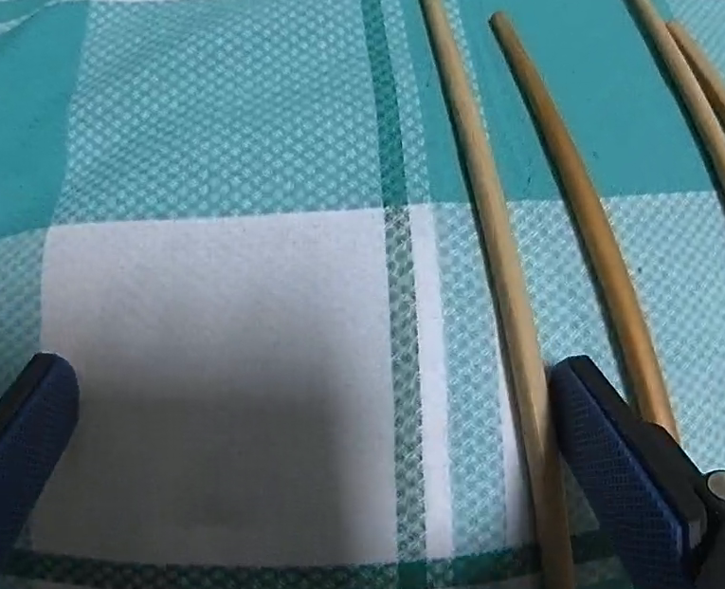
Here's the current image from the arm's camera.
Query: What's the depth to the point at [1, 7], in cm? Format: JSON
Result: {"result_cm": 14.3}
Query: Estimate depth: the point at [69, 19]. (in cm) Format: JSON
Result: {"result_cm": 13.9}
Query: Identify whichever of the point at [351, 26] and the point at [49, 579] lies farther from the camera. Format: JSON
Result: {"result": "point at [351, 26]"}
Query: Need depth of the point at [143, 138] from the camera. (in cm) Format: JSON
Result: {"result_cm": 13.1}
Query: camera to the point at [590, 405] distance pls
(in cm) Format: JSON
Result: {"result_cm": 10.3}
